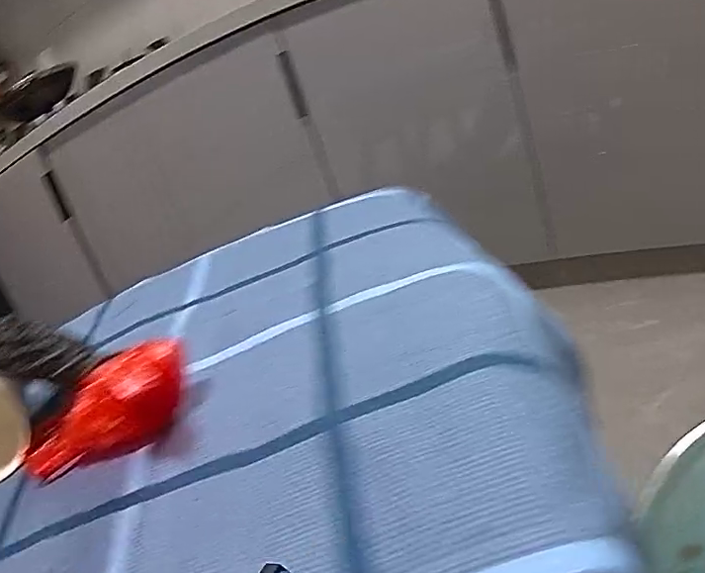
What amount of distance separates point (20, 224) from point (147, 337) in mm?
1590

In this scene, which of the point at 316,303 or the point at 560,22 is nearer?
the point at 316,303

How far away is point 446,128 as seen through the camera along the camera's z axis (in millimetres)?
1167

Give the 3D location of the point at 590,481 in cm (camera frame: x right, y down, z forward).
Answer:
(7.3, 5.9, 17.1)

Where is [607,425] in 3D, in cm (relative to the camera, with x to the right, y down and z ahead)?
(38.7, 20.6, 85.6)

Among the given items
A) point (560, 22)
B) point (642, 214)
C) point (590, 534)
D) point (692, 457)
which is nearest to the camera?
point (590, 534)

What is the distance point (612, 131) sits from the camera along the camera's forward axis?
1.049 m

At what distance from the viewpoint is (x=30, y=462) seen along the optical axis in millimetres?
325

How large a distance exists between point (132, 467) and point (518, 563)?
206mm

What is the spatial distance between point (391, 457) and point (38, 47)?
250.5 cm

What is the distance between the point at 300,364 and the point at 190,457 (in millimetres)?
71

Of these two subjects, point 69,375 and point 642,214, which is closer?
point 69,375

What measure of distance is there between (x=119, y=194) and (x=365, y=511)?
1.515m

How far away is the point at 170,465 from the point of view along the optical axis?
0.883ft

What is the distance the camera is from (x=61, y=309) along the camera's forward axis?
183.0 cm

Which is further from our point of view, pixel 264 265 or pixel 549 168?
pixel 549 168

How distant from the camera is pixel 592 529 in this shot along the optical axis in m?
0.149

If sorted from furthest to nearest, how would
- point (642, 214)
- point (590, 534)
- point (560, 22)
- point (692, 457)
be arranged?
1. point (642, 214)
2. point (560, 22)
3. point (692, 457)
4. point (590, 534)

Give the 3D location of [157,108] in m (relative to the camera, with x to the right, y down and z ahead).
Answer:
(-0.473, -0.432, 1.366)

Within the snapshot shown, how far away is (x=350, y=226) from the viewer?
1.545 ft

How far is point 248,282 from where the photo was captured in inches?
17.38

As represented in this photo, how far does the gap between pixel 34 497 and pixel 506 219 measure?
107.1 centimetres

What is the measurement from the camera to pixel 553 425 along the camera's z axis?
19.8 centimetres
